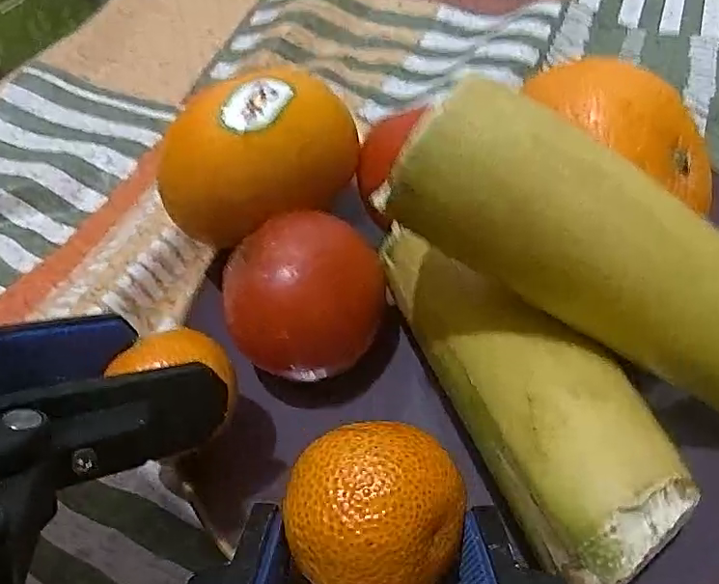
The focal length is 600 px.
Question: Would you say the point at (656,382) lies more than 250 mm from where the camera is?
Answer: No.

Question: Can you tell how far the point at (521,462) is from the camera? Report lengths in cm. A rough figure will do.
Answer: 11 cm.

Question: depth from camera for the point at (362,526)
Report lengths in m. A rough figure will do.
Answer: 0.10 m.

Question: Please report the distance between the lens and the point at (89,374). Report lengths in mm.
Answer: 141 mm.

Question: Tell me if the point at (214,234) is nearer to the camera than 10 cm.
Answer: No.

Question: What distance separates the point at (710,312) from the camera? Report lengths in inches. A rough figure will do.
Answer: 4 in.

